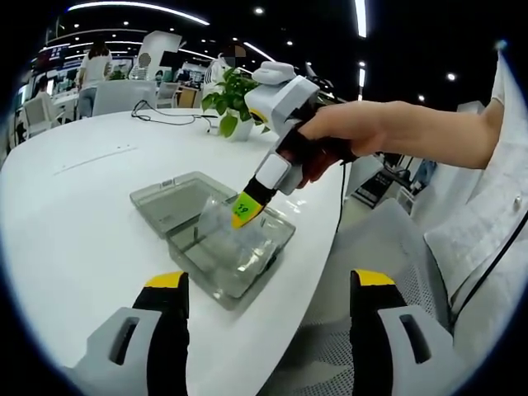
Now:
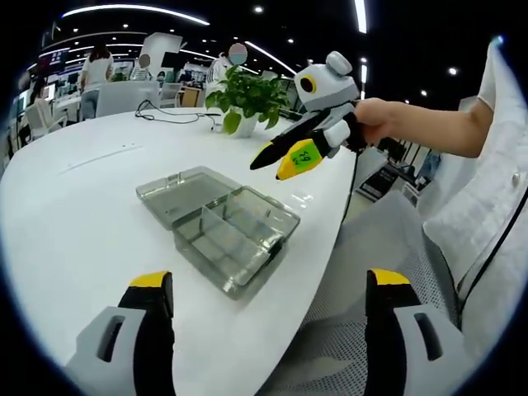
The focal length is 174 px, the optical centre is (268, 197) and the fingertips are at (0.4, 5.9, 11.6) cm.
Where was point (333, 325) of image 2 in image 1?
[330, 333]
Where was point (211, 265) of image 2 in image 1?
[204, 275]
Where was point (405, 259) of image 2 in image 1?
[402, 269]
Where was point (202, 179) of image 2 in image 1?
[196, 185]
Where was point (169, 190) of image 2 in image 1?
[163, 196]
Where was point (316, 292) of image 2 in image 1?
[311, 300]
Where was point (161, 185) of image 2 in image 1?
[155, 190]
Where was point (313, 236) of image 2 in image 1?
[307, 244]
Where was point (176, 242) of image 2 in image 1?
[170, 252]
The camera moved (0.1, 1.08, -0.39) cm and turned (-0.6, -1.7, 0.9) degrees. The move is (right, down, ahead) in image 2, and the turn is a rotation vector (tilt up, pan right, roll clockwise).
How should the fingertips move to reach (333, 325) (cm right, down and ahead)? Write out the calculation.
In image 1: (330, 333)
Lens distortion: too large to triangulate
Depth ~ 17.0 cm
Right of the camera ~ 8.5 cm
Down from the camera ~ 16.7 cm
Offset = (right, down, depth) - fingertips = (8.5, 16.7, 17.0) - (0.4, 5.9, 11.6) = (8.1, 10.8, 5.4) cm
If I closed now, would that point be between the fingertips? no
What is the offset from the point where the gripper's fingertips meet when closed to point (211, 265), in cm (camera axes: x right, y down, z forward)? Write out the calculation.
In image 1: (204, 275)
Lens distortion: too large to triangulate
Depth ~ 16.4 cm
Right of the camera ~ -5.8 cm
Down from the camera ~ 7.0 cm
Offset = (right, down, depth) - fingertips = (-5.8, 7.0, 16.4) - (0.4, 5.9, 11.6) = (-6.2, 1.1, 4.8) cm
If I closed now, would that point be between the fingertips? no
